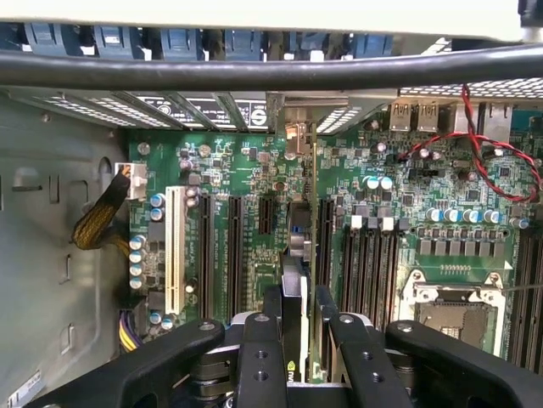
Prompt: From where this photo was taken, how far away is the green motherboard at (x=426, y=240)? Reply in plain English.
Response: From the lens, the green motherboard at (x=426, y=240) is about 23.0cm away.

